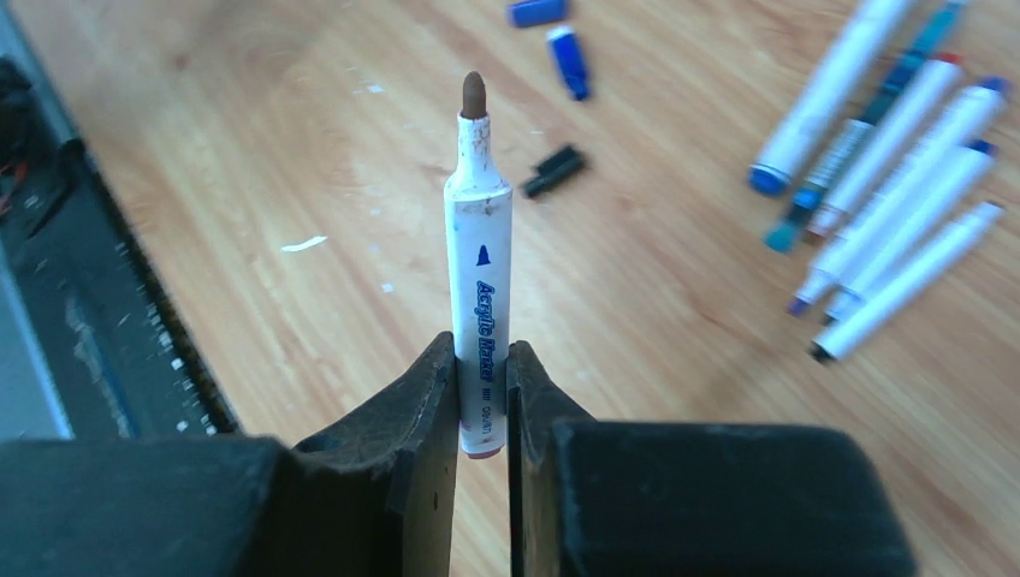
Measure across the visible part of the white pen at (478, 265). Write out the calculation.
Actual size ≈ 1.2 cm
Opposite edges: (449, 265), (509, 265)
Size in the image = 509 − 449 = 60 px
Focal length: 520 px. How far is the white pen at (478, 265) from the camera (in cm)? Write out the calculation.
Depth = focal length × actual size ÷ size in the image = 520 × 1.2 ÷ 60 = 10.4 cm
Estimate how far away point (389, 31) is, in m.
0.320
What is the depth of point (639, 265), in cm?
24.2
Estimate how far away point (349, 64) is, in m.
0.330
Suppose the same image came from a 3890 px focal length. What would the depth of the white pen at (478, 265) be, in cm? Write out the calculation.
Depth = focal length × actual size ÷ size in the image = 3890 × 1.2 ÷ 60 = 77.8 cm
